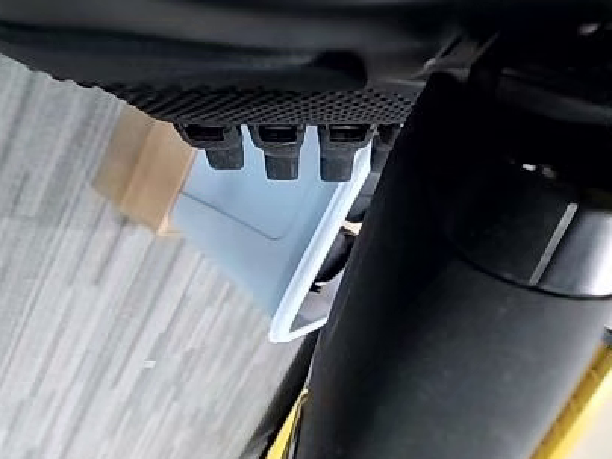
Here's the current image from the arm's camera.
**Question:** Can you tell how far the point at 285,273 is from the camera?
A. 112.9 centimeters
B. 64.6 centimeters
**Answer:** B

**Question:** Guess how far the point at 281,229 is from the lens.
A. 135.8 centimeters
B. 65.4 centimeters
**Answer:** B

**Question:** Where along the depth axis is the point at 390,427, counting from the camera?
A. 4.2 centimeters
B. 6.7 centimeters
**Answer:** B

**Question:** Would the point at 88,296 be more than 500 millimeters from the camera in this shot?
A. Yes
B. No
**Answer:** A

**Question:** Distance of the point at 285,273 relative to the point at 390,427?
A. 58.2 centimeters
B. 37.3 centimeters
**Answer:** A

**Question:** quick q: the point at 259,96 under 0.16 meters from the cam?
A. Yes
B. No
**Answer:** A

